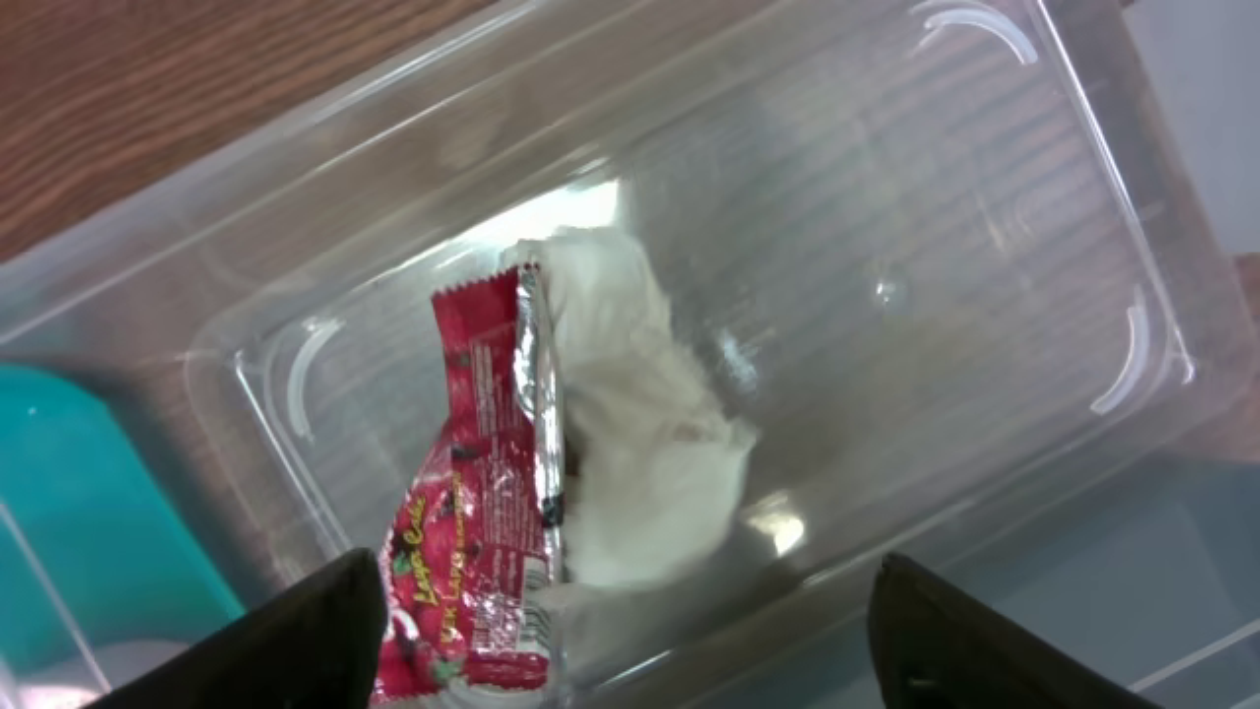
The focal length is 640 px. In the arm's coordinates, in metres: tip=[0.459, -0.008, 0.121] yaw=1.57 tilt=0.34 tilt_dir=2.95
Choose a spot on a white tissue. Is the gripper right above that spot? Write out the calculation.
White tissue: at (654, 493)
Spot straight below the gripper: (606, 452)
Offset right in the image ~ 0.014 m
Offset up in the image ~ -0.011 m
Image right, in the arm's axes = (cos(yaw), sin(yaw)) = (cos(1.57), sin(1.57)) = (0.001, 1.000)
Image up, in the arm's axes = (-sin(yaw), cos(yaw)) = (-1.000, 0.001)
Move = offset right * image right + offset up * image up = 0.014 * (0.001, 1.000) + (-0.011) * (-1.000, 0.001) = (0.011, 0.014) m
Goal = tip + move = (0.459, -0.008) + (0.011, 0.014) = (0.470, 0.006) m
Length of the move = sqrt(0.011**2 + 0.014**2) = 0.018 m
Lined up (within 0.02 m)? 0.018 < 0.02, so yes
